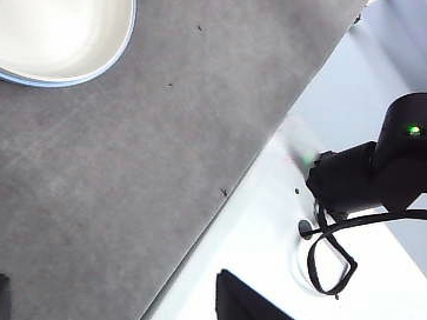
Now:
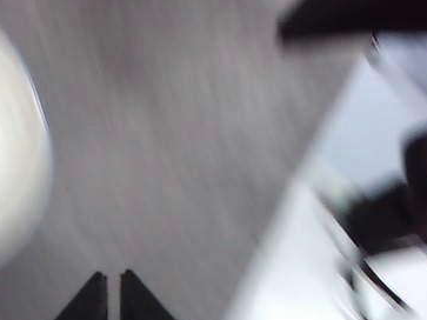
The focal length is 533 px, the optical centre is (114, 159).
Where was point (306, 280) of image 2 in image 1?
[268, 238]
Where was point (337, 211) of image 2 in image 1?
[306, 171]
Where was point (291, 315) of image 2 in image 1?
[249, 271]
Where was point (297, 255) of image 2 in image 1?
[263, 212]
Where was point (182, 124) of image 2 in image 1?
[166, 64]
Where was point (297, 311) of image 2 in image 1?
[255, 267]
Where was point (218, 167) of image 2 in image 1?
[197, 114]
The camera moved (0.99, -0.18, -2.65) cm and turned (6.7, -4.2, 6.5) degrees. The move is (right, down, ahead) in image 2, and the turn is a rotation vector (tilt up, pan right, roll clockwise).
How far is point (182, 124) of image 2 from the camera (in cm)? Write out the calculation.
In image 1: (166, 64)
Lens distortion: small
Corrected for the turn = (166, 64) rotated by (-6.7, 4.2, -6.5) degrees = (197, 119)
Disparity in x = 197 - 182 = 15 px
Pixels from centre = 197 - 114 = 83 px
Depth = (focal length * move right - pixels from centre * move ahead) / disparity = (533 * 0.99 - 83 * (-2.65)) / 15 = (527.67 - (-219.95)) / 15 = 747.62 / 15 = 49.8 cm
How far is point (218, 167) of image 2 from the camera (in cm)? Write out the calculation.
In image 1: (197, 114)
Lens distortion: small
Corrected for the turn = (197, 114) rotated by (-6.7, 4.2, -6.5) degrees = (235, 165)
Disparity in x = 235 - 218 = 17 px
Pixels from centre = 235 - 114 = 121 px
Depth = (focal length * move right - pixels from centre * move ahead) / disparity = (533 * 0.99 - 121 * (-2.65)) / 17 = (527.67 - (-320.65)) / 17 = 848.32 / 17 = 49.9 cm
